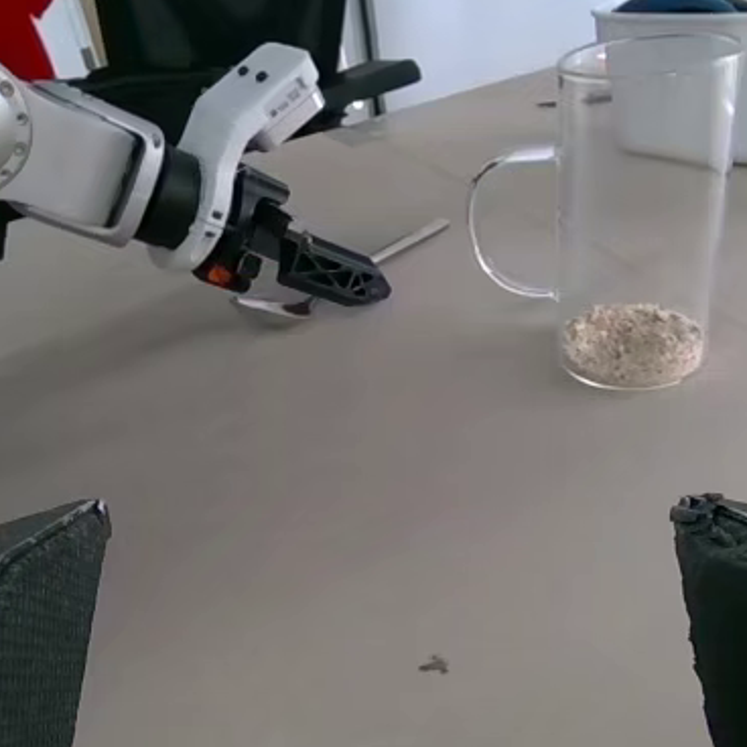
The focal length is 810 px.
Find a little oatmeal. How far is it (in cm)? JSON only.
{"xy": [632, 342], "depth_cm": 30.3}
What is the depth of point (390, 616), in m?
0.230
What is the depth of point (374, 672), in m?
0.214
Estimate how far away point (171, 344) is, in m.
0.412
